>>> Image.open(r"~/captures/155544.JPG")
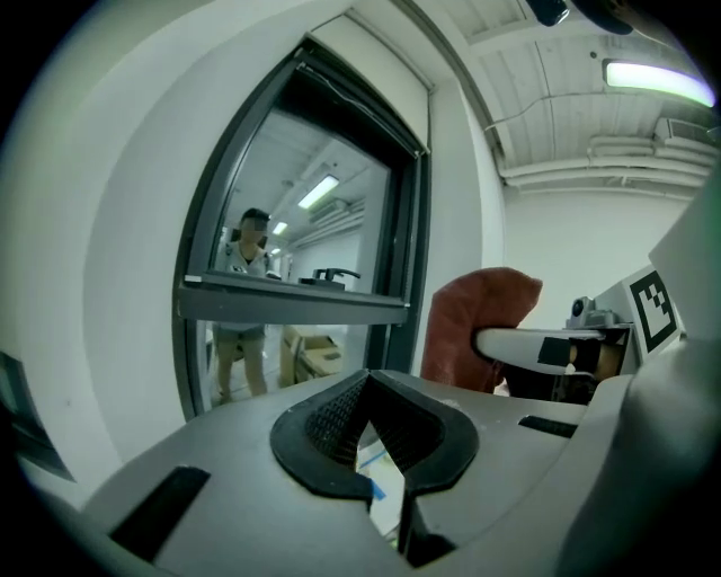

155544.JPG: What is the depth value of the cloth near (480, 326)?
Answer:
I'd say 12.3 cm.
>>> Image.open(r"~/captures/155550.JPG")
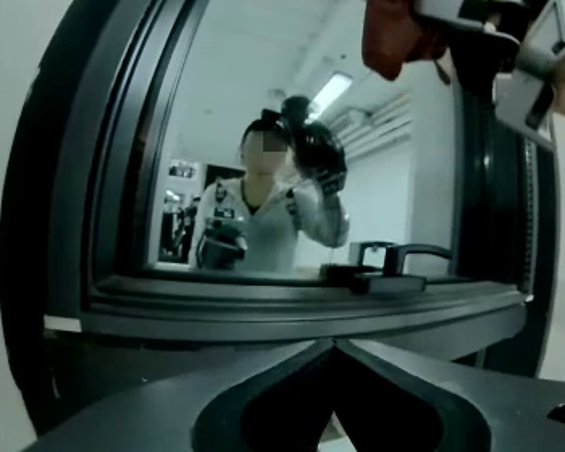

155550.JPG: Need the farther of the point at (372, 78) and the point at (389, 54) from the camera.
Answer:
Looks like the point at (372, 78).
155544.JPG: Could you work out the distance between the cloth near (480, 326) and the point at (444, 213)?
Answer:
The distance is about 68.8 cm.
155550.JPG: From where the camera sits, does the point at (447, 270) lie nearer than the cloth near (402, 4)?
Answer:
no
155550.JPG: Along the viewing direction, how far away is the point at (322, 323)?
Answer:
Looks like 20.8 cm.
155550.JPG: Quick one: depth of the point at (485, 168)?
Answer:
I'd say 43.8 cm.
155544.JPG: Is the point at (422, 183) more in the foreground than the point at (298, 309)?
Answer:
no
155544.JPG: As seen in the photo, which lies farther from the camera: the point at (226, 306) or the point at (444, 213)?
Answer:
I'd go with the point at (444, 213).
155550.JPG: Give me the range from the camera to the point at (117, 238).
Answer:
Estimated at 23.5 cm.
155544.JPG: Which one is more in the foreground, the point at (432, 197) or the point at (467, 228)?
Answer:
The point at (467, 228) is closer to the camera.
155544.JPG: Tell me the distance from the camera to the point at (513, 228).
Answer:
It's 149.8 cm away.
